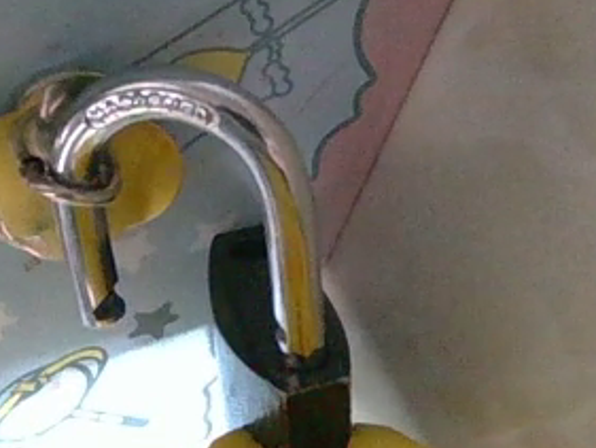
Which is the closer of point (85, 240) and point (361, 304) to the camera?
point (85, 240)

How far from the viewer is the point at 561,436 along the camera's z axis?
88 mm

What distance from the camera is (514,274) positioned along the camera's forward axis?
9.2cm

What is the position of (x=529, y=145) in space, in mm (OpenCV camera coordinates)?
(25, -9, 90)

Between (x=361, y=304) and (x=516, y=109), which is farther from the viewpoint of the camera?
(x=361, y=304)

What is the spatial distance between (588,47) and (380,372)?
2.00 inches

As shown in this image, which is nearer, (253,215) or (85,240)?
(85,240)

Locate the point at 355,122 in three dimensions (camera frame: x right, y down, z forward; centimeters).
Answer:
(0.7, -1.3, 10.5)

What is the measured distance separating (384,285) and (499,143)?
27mm

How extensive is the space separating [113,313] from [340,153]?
1.39 inches

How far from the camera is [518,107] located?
3.57 inches

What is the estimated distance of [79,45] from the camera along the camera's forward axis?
3.21 inches

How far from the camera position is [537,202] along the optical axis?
0.089 meters

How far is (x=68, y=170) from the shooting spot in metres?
0.081

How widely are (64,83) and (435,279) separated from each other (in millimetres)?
50

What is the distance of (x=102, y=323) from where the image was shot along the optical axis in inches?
3.63

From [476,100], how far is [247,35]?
0.091 ft

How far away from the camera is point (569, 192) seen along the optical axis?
86 millimetres

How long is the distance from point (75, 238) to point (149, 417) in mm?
48

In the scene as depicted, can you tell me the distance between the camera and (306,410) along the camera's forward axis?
0.282 feet

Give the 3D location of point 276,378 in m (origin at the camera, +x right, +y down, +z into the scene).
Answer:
(-0.002, 0.016, 0.087)
